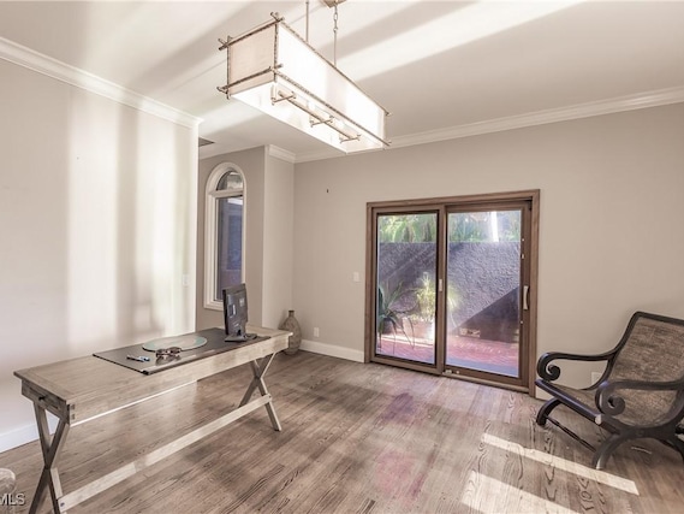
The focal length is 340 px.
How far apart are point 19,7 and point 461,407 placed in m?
4.20

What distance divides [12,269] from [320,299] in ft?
10.2

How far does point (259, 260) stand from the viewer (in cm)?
439

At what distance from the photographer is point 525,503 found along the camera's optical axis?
194cm

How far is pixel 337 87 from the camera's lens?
177 cm

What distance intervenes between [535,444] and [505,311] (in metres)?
1.39

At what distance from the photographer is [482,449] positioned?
2464 millimetres

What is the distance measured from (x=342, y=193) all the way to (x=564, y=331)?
9.30 ft

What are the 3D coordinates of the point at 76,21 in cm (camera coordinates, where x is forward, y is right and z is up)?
(198, -159, 141)

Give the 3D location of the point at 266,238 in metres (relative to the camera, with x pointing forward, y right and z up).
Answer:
(4.40, -0.99, 0.23)

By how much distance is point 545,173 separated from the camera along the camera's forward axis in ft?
11.1

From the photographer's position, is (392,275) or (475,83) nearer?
(475,83)

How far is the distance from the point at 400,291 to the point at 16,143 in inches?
147

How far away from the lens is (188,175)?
345 centimetres

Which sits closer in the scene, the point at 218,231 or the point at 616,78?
the point at 616,78

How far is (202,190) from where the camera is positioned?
199 inches

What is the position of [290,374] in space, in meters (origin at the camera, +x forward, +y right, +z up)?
(3.80, -0.59, -1.31)

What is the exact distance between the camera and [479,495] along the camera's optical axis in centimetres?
199

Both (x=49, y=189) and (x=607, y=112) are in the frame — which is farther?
(x=607, y=112)

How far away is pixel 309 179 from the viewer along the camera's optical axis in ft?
15.5

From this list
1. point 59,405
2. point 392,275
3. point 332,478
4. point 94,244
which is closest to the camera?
point 59,405

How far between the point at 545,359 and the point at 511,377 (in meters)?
0.78

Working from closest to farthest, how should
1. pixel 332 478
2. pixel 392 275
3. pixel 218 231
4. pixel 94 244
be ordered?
pixel 332 478, pixel 94 244, pixel 392 275, pixel 218 231
